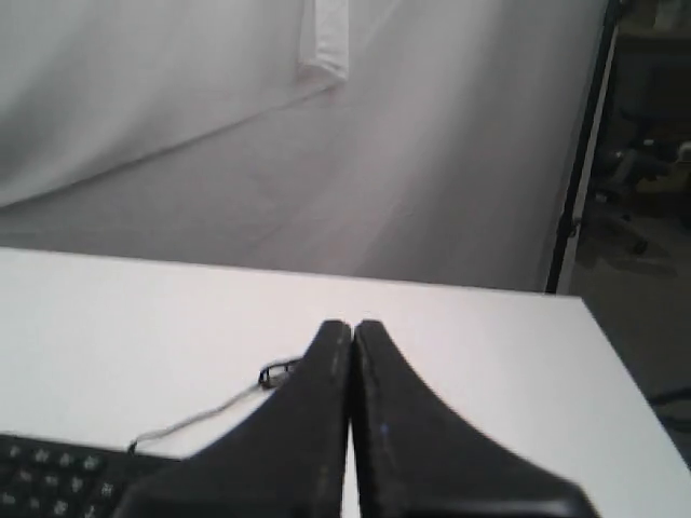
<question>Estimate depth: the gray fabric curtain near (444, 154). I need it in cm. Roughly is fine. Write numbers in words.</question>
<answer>one hundred eleven centimetres</answer>
